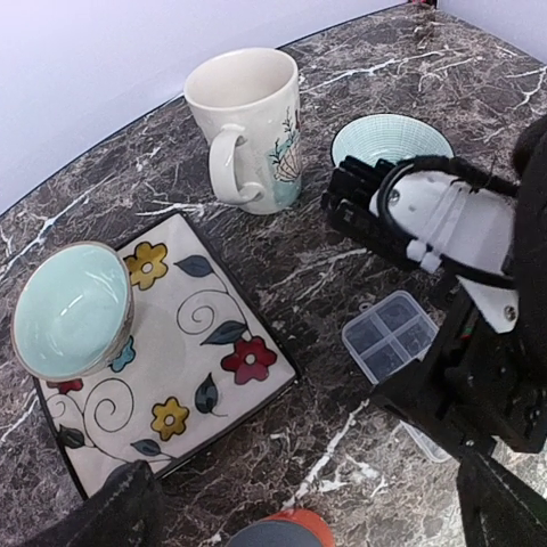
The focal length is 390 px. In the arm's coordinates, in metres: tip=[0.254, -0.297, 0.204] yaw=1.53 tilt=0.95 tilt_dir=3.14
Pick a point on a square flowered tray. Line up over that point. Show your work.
Square flowered tray: at (199, 365)
Going straight down, the gripper lands at: (325, 482)
Offset right in the picture: about -0.098 m
Offset up in the picture: about 0.091 m
Picture right, in the arm's axes = (cos(yaw), sin(yaw)) = (cos(1.53), sin(1.53)) = (0.041, 0.999)
Picture up, in the arm's axes = (-sin(yaw), cos(yaw)) = (-0.999, 0.041)
Move = offset right * picture right + offset up * picture up = -0.098 * (0.041, 0.999) + 0.091 * (-0.999, 0.041) = (-0.095, -0.094) m
Target = tip + move = (0.254, -0.297) + (-0.095, -0.094) = (0.159, -0.391) m
Length of the move = sqrt((-0.095)^2 + (-0.094)^2) = 0.134 m
Lined up already (within 0.02 m)? 0.134 >= 0.02, so no
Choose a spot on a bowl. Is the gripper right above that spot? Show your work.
Bowl: at (73, 316)
Going straight down, the gripper lands at: (325, 482)
Offset right in the picture: about -0.212 m
Offset up in the picture: about 0.121 m
Picture right, in the arm's axes = (cos(yaw), sin(yaw)) = (cos(1.53), sin(1.53)) = (0.041, 0.999)
Picture up, in the arm's axes = (-sin(yaw), cos(yaw)) = (-0.999, 0.041)
Move = offset right * picture right + offset up * picture up = -0.212 * (0.041, 0.999) + 0.121 * (-0.999, 0.041) = (-0.130, -0.207) m
Target = tip + move = (0.254, -0.297) + (-0.130, -0.207) = (0.124, -0.504) m
Length of the move = sqrt((-0.130)^2 + (-0.207)^2) = 0.244 m
Lined up (within 0.02 m)? 0.244 >= 0.02, so no
